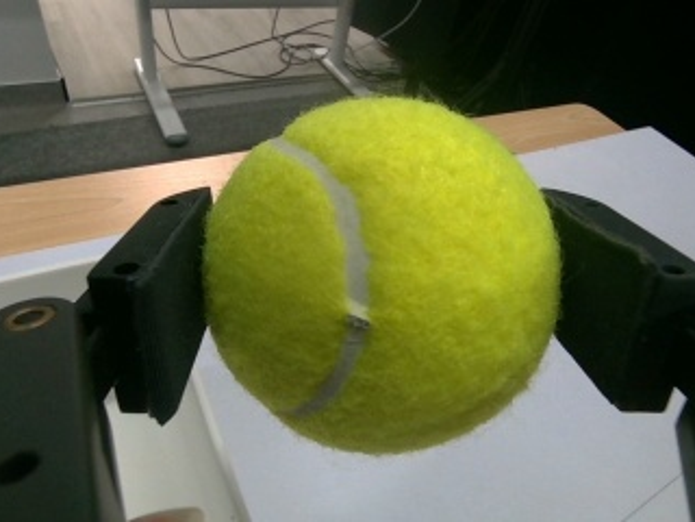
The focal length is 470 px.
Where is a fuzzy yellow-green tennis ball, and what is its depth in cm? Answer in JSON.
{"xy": [383, 255], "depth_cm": 7.3}
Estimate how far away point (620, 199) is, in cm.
49.1
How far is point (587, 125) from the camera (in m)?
0.651
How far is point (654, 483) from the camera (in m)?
0.278
